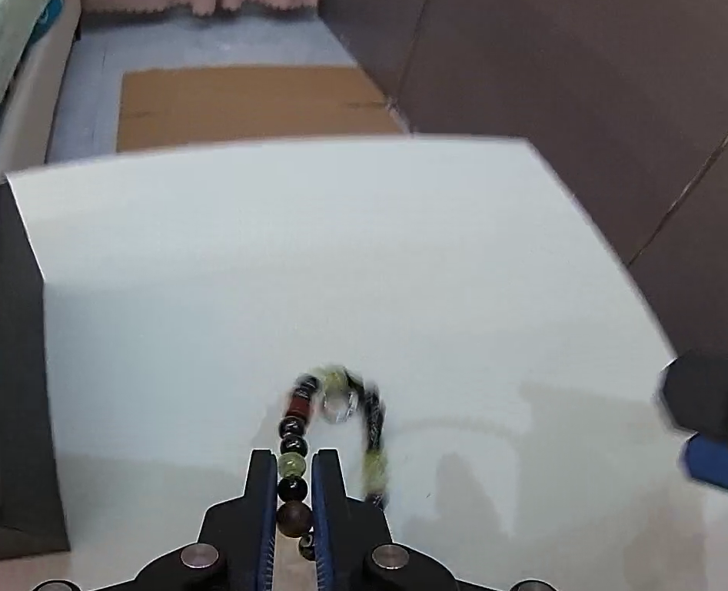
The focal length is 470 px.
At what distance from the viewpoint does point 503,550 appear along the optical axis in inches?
5.89

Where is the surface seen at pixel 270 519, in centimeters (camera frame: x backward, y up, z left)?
(-8.6, -4.5, 1.8)

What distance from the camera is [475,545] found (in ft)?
0.489

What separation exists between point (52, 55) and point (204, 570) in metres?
1.028

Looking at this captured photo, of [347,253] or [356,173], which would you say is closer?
[347,253]

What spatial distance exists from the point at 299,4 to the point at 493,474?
1.666 meters

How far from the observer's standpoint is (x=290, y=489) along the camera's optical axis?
122 mm

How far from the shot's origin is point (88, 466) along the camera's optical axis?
13.0cm

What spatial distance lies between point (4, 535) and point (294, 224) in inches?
6.91

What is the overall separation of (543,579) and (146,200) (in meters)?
0.237

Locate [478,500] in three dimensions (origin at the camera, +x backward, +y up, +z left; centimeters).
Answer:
(-15.9, -7.4, -4.4)

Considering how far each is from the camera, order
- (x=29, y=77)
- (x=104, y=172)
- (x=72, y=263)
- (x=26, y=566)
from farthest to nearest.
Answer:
(x=29, y=77)
(x=104, y=172)
(x=72, y=263)
(x=26, y=566)

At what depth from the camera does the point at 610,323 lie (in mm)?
233

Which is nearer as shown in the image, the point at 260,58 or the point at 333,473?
the point at 333,473

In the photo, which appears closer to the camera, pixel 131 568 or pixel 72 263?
pixel 131 568

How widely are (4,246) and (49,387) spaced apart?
58 millimetres

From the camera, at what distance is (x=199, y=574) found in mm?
65

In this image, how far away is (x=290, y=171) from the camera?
0.792ft

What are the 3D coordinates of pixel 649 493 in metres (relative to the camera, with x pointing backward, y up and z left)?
(-0.177, -0.085, -0.137)

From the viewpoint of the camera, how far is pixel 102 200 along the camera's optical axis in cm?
20.1

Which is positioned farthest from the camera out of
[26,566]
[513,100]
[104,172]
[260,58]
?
[260,58]

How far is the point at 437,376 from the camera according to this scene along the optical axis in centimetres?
18.8

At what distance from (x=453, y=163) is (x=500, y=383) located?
14.7 centimetres
